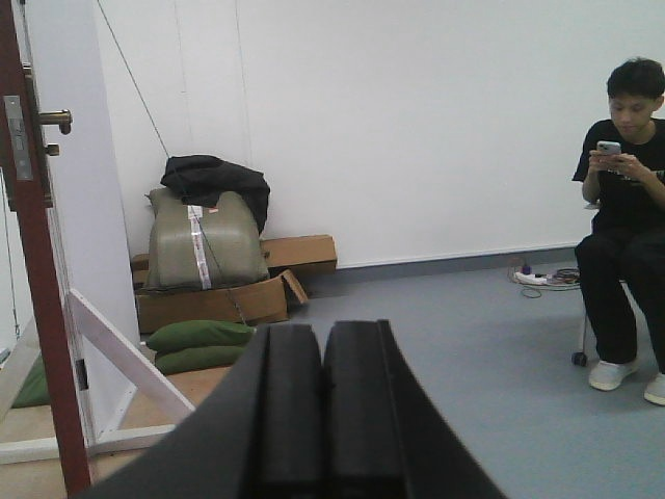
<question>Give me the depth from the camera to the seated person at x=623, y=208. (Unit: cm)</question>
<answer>190.5 centimeters.</answer>
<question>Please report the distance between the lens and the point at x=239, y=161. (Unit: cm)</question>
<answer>318.7 centimeters.</answer>
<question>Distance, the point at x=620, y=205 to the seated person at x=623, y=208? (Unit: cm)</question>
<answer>1.6 centimeters.</answer>
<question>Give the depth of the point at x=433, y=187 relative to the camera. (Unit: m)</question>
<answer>3.349 meters.</answer>
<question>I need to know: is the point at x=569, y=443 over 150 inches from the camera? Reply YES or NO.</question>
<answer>NO.</answer>
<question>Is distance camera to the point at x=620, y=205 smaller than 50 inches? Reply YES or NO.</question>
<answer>NO.</answer>
